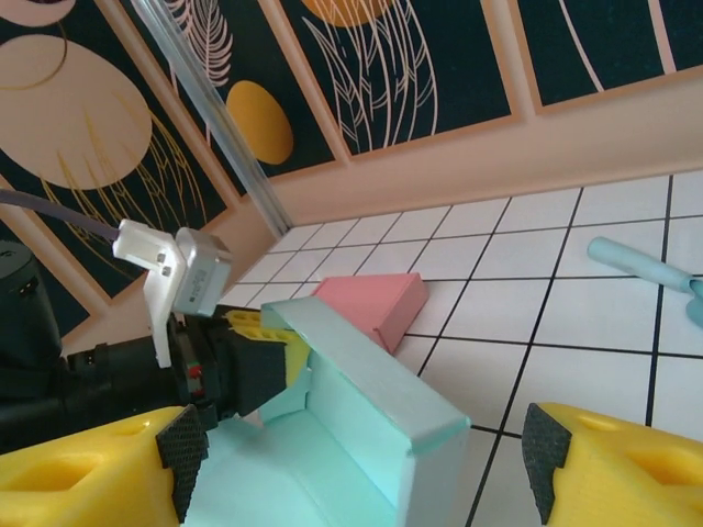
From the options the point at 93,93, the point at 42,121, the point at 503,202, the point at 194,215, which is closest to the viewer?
the point at 503,202

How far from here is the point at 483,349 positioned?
0.44m

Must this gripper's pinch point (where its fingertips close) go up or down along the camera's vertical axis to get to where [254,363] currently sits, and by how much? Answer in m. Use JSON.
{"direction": "down", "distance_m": 0.027}

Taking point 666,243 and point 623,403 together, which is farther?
point 666,243

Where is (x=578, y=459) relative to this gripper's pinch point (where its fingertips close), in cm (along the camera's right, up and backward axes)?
(3.6, 0.2, 2.1)

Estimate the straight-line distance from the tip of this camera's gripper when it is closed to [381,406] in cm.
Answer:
12.6

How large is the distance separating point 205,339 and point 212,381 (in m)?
0.04

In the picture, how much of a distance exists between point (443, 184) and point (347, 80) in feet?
0.79

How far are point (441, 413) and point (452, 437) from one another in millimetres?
12

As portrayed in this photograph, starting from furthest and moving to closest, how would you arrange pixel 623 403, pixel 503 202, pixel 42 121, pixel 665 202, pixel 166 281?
pixel 42 121 > pixel 503 202 > pixel 665 202 > pixel 623 403 > pixel 166 281

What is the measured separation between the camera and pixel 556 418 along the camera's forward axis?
8.0cm

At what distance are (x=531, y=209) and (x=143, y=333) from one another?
69.7 cm

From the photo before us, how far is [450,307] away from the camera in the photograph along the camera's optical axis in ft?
1.68

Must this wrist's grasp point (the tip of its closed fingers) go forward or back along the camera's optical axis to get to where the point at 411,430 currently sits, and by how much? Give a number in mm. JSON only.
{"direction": "forward", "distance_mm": 106}

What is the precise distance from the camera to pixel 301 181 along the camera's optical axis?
942 millimetres

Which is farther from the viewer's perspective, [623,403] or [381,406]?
[623,403]

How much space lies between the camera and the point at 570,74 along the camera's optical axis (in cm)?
55.5

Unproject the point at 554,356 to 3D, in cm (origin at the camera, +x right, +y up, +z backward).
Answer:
(18.5, -8.0, -39.3)

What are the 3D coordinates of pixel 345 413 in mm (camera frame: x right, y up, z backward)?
(-4, -102, -304)

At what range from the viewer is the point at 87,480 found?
62 mm

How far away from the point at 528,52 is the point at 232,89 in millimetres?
576

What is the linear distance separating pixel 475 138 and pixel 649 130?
0.23 m

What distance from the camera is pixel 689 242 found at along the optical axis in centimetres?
43.0

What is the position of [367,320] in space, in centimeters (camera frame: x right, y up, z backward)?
(1.8, -5.8, -49.0)

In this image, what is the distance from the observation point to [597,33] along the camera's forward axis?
20.27 inches

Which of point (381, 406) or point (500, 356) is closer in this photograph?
point (381, 406)

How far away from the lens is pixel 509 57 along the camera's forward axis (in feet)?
1.90
